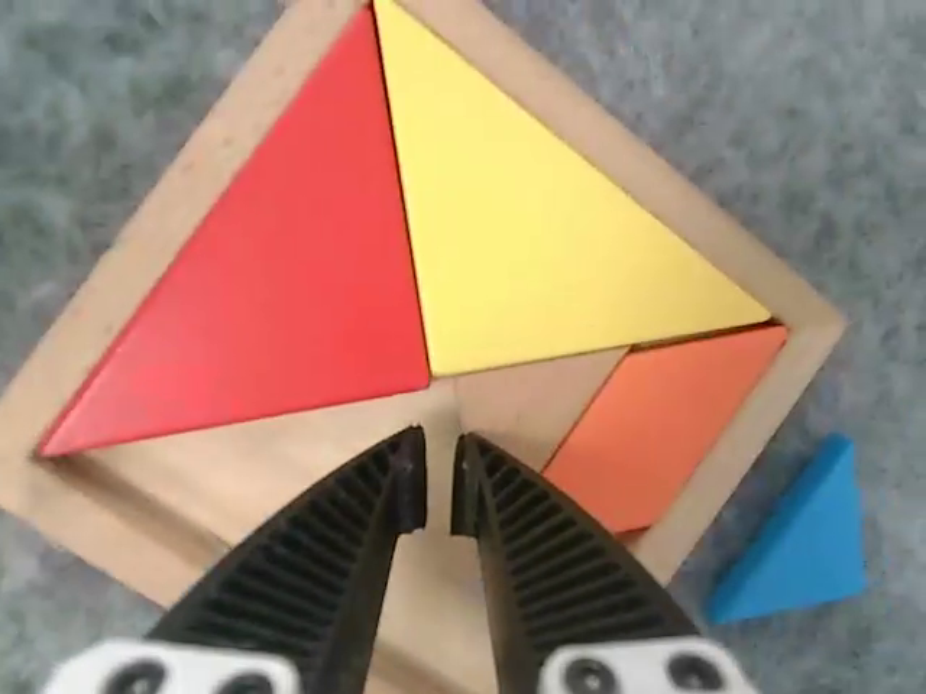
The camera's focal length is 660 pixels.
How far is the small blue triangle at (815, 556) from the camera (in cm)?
13.5
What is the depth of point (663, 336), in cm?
12.7
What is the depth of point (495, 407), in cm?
12.4
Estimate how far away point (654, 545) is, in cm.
13.1
